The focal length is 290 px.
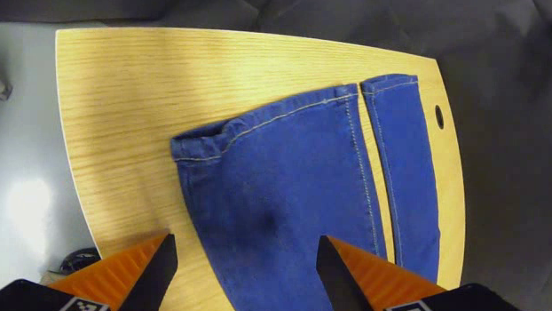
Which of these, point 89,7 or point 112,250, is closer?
point 112,250

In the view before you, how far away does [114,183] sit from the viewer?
0.14 meters

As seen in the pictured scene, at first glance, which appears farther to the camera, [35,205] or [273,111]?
[35,205]

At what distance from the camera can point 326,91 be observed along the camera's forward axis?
0.910 feet

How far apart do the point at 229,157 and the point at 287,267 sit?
0.380ft

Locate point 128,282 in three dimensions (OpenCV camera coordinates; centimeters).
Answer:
(-5.7, 6.0, 9.2)

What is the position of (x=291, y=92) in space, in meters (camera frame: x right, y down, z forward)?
(0.015, -0.064, 0.253)

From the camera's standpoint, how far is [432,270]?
0.48 meters

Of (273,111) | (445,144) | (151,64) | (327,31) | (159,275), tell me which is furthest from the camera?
(327,31)

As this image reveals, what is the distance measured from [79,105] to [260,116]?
13.3 centimetres

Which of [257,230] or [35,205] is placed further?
[35,205]

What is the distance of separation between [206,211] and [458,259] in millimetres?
854

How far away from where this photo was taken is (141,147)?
6.20 inches

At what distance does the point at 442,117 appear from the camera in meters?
0.59

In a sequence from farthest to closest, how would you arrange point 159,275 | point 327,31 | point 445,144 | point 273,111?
point 327,31
point 445,144
point 273,111
point 159,275

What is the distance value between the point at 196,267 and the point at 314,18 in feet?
2.79

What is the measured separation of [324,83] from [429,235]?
0.40 m

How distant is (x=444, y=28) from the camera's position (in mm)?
602

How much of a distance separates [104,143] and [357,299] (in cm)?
15.5

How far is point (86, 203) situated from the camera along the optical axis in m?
0.13

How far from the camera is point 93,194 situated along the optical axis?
5.33 inches

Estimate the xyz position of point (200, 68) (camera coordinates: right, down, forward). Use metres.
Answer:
(-0.054, -0.070, 0.190)

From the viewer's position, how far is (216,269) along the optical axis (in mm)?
182
